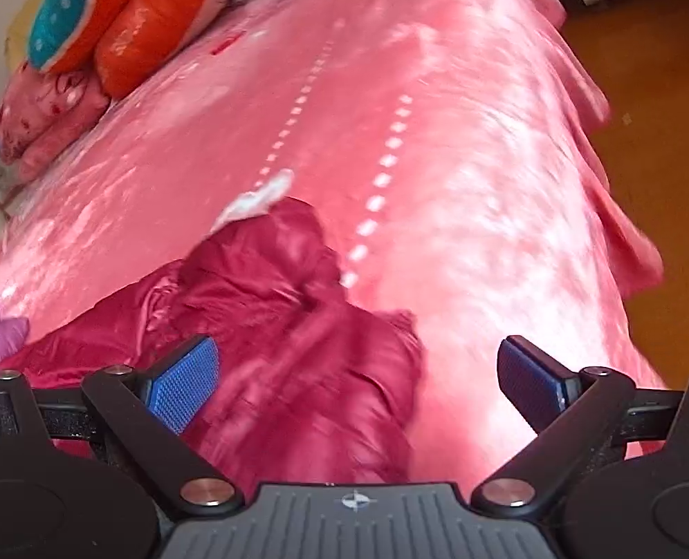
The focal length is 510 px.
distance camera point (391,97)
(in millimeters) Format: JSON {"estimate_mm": 353}
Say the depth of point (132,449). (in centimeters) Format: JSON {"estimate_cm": 7.0}
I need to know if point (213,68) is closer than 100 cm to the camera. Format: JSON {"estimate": true}
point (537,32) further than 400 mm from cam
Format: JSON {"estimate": true}
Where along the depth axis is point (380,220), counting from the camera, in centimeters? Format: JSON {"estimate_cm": 27.9}
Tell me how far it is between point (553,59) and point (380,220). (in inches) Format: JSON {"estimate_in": 14.3}
